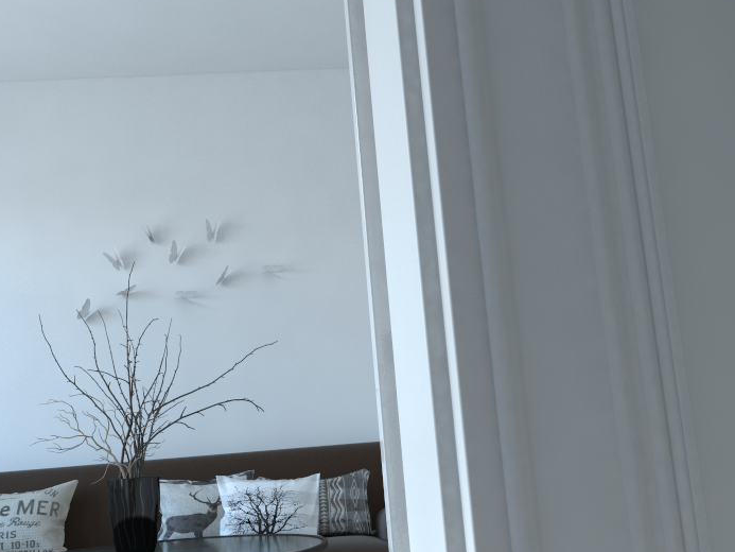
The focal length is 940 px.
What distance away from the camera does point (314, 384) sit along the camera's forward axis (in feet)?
15.4

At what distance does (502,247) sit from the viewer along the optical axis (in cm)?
72

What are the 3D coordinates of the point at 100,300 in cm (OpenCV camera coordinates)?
(-133, 12, 468)

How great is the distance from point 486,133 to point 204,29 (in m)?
3.96

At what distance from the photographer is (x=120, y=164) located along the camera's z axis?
190 inches

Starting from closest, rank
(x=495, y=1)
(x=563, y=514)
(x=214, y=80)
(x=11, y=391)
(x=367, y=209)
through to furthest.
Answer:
(x=563, y=514) → (x=495, y=1) → (x=367, y=209) → (x=11, y=391) → (x=214, y=80)

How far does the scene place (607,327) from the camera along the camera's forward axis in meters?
0.72

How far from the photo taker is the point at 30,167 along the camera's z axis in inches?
188

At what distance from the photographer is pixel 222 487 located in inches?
161

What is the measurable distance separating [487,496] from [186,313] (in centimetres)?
414

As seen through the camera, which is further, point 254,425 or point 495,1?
point 254,425

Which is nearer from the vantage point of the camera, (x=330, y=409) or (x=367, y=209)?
(x=367, y=209)

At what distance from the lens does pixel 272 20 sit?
4420mm

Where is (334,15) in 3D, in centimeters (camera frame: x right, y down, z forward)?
(-15, -122, 442)

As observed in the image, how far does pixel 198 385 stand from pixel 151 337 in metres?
0.34

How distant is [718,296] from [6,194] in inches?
177

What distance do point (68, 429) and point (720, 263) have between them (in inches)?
166

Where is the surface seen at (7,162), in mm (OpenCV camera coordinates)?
(-1825, -573, 4772)

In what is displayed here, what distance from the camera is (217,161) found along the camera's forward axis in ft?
16.0

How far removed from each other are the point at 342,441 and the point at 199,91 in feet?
6.42

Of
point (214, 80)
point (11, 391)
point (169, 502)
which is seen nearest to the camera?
point (169, 502)

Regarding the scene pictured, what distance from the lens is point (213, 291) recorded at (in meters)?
4.75

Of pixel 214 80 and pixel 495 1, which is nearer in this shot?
pixel 495 1
